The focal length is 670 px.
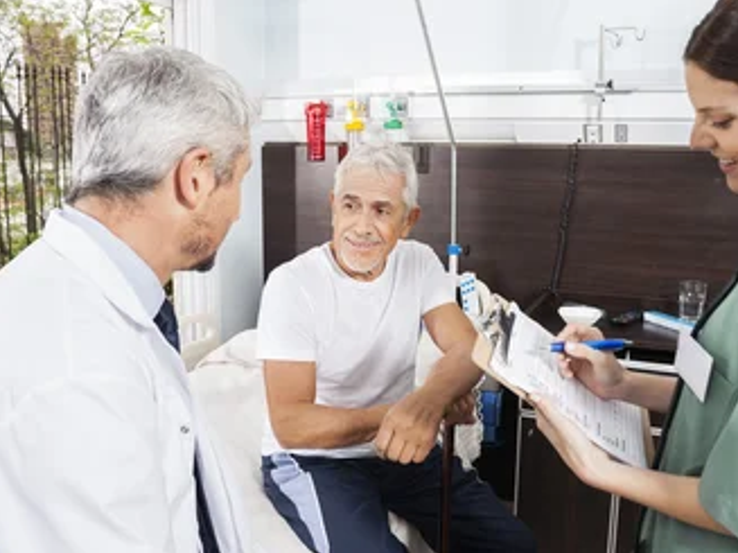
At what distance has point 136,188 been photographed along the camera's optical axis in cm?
89

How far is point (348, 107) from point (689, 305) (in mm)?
1443

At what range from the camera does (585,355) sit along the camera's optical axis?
1214 mm

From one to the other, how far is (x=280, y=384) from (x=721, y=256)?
161 centimetres

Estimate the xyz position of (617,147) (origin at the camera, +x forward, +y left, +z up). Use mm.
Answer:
(2327, -889, 460)

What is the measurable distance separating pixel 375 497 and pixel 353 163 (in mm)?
806

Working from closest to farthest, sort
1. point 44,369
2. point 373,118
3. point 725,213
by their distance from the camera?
point 44,369 < point 725,213 < point 373,118

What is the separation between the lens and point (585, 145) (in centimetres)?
238

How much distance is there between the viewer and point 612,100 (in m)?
2.33

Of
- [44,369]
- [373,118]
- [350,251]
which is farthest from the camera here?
[373,118]

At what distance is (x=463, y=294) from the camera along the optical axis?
6.72 feet

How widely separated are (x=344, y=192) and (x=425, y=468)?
708 mm

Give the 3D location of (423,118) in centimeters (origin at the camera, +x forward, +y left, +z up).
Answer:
(261, -22, 62)

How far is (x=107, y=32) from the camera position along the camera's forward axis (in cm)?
265

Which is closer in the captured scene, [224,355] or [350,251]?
[350,251]

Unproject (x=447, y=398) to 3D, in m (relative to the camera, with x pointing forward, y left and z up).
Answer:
(1.53, -0.18, -0.28)

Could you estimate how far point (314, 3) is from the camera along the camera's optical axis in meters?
2.84

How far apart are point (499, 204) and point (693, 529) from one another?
176 cm

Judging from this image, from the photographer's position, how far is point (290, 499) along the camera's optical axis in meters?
1.52

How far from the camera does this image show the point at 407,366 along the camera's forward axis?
1.74 m

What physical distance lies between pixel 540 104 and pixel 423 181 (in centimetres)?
54

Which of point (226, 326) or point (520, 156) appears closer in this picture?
point (520, 156)

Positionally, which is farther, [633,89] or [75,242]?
[633,89]
